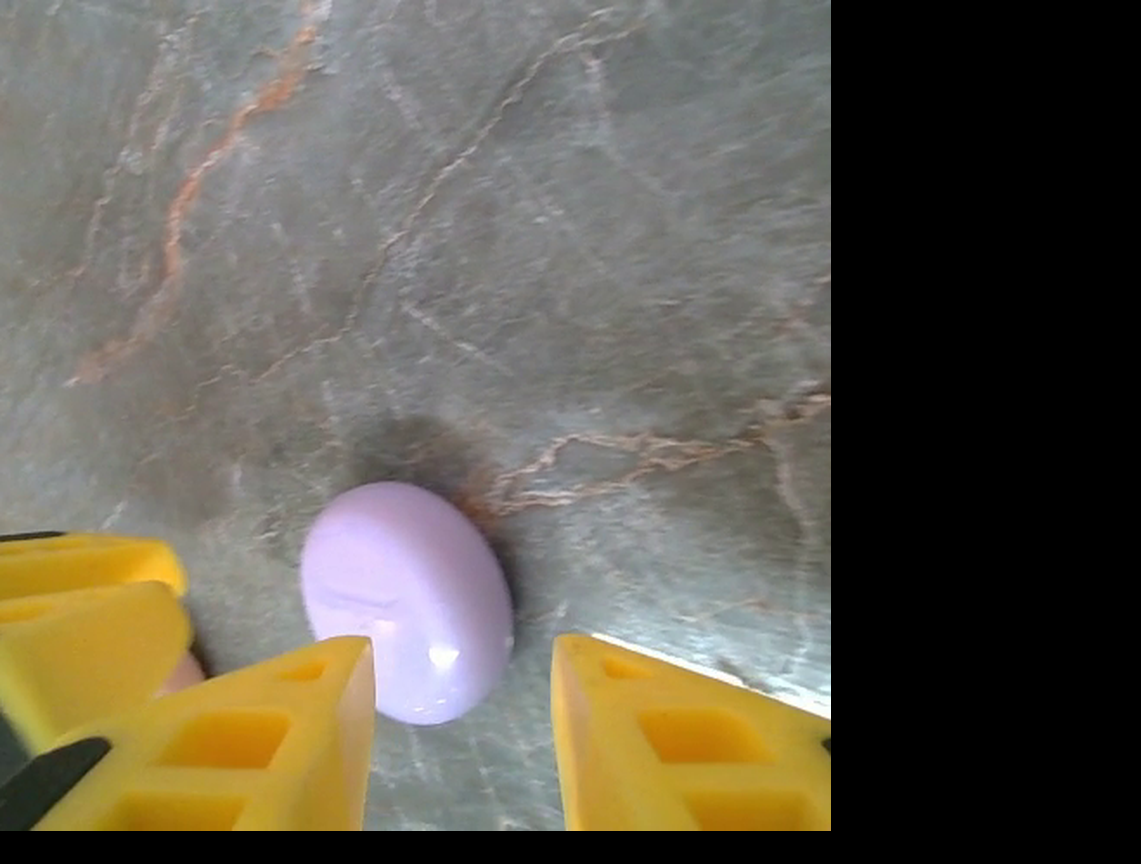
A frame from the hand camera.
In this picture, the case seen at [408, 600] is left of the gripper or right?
Left.
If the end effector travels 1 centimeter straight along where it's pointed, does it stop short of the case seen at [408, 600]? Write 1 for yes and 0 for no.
1
